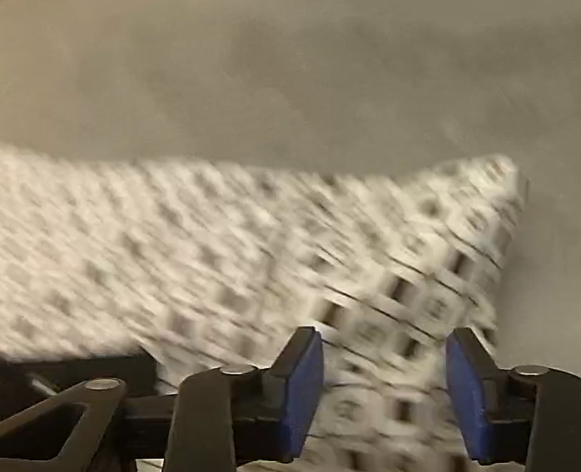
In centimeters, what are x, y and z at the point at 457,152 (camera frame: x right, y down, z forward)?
(7.0, -3.5, 25.3)

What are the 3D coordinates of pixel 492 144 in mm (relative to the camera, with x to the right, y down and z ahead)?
(84, -39, 251)

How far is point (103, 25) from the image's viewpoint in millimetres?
486

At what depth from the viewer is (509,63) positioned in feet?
0.93

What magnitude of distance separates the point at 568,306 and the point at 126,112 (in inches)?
11.08

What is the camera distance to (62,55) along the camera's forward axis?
473mm

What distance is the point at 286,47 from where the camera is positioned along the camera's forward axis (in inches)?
14.08

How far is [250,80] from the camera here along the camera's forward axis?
34.6cm

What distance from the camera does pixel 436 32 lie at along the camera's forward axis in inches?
12.59

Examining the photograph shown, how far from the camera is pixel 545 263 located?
0.20 meters

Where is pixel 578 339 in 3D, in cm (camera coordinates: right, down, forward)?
(9.0, 3.3, 18.0)

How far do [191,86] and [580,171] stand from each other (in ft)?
0.76

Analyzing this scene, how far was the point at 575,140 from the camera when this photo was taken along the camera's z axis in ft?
0.77

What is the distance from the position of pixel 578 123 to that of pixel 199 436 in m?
0.22

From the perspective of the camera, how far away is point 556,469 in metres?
0.07

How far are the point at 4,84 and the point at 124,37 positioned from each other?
0.12 meters
